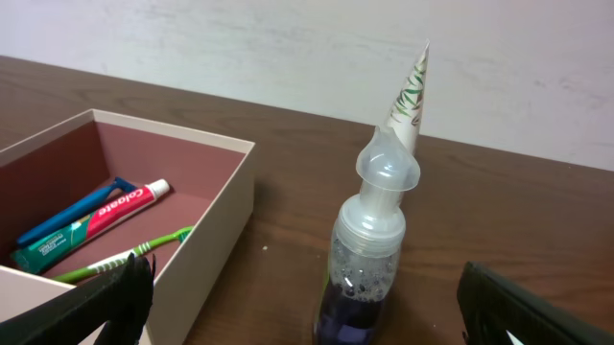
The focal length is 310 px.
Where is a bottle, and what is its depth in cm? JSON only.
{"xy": [369, 224], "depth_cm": 17.1}
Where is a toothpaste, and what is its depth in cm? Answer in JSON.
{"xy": [35, 258], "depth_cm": 26.5}
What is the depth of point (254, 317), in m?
0.261
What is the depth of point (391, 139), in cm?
17.3
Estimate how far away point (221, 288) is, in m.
0.279
